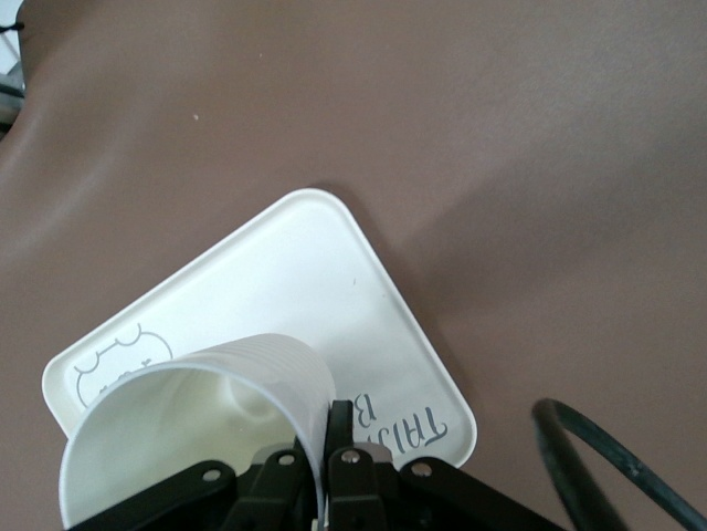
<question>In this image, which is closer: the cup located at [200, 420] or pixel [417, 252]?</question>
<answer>It looks like the cup located at [200, 420] is nearer.</answer>
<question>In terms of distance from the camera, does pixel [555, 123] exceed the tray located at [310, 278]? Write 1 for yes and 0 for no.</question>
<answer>0</answer>
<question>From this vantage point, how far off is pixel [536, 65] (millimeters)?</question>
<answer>Roughly 262 mm from the viewpoint.</answer>
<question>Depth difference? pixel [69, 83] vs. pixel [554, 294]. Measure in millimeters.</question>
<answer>My estimate is 48 mm.</answer>
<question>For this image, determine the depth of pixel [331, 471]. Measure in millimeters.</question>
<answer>Roughly 111 mm from the viewpoint.</answer>
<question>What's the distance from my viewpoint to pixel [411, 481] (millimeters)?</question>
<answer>Somewhere near 106 mm.</answer>
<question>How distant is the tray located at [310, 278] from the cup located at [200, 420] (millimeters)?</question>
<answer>approx 141 mm</answer>
